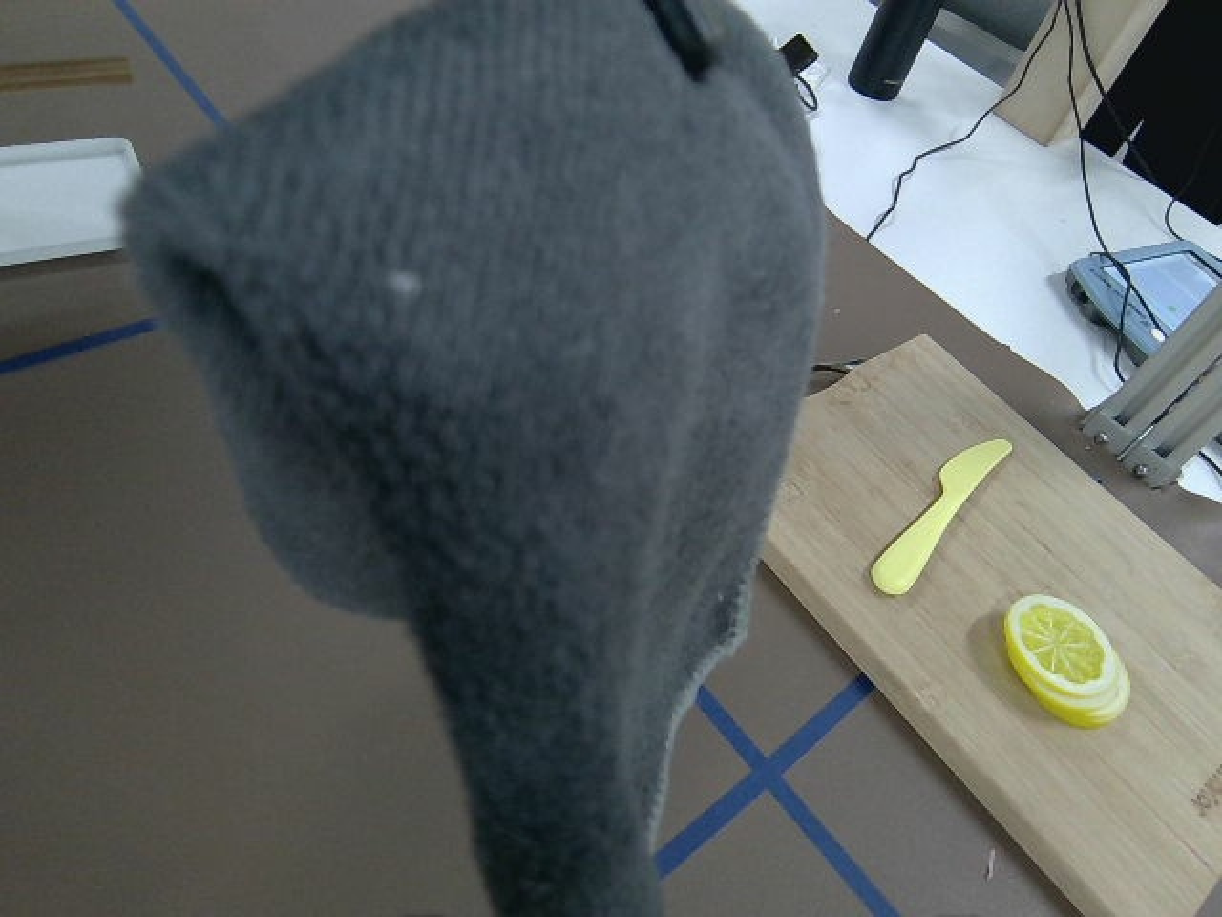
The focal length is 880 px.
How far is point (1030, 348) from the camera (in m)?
0.873
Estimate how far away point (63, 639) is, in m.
0.384
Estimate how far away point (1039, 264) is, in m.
0.989
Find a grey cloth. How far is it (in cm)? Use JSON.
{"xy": [489, 285], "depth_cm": 9.7}
